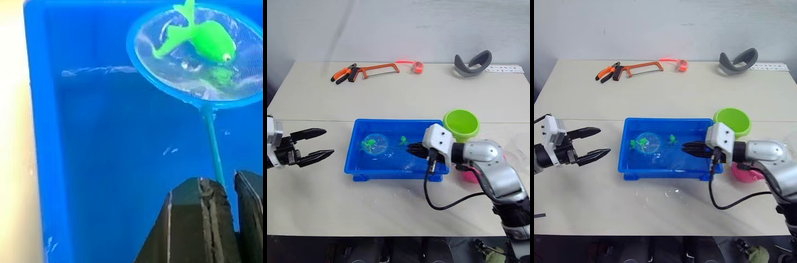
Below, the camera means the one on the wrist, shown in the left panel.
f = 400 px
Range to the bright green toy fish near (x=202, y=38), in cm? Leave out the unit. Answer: 19.9
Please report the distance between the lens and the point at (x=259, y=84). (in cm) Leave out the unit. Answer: 18.6
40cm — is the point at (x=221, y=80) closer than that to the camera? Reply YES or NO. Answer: YES
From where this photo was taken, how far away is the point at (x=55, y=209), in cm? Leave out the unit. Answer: 16.2
